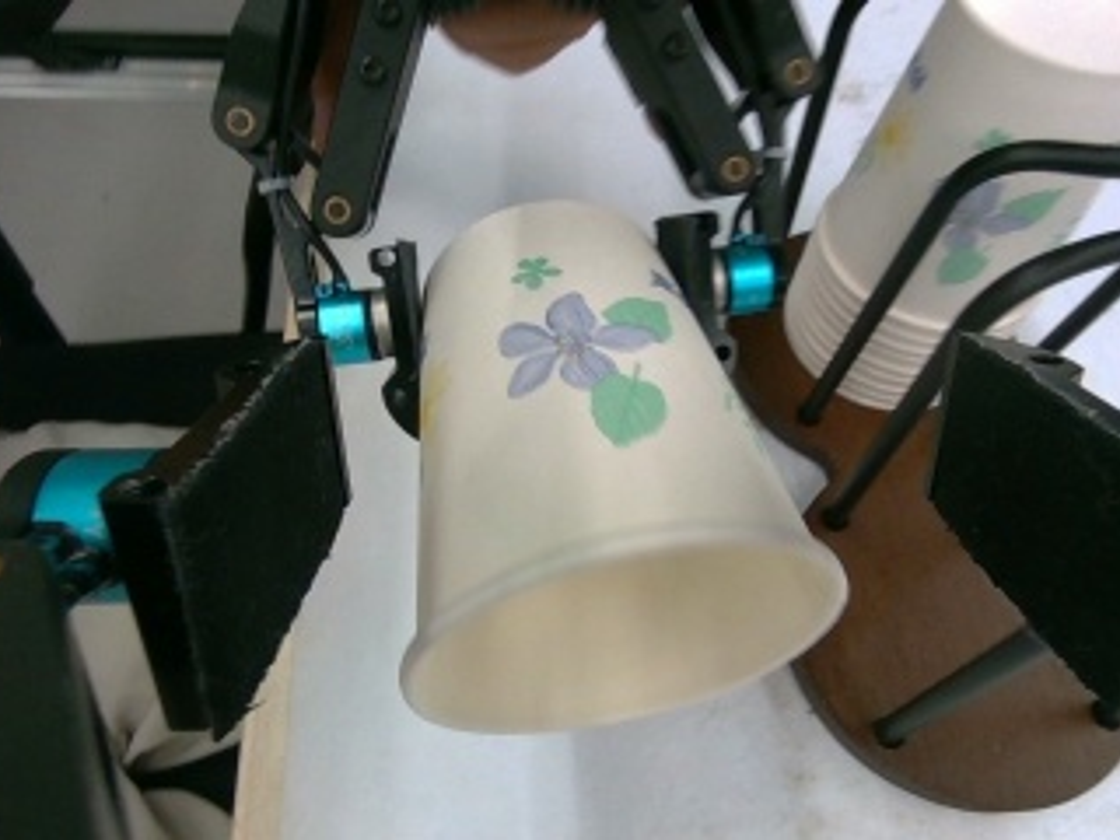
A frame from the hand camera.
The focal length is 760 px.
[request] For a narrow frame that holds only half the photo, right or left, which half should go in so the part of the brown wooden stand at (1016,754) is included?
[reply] right
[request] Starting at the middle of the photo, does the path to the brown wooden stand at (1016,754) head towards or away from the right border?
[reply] towards
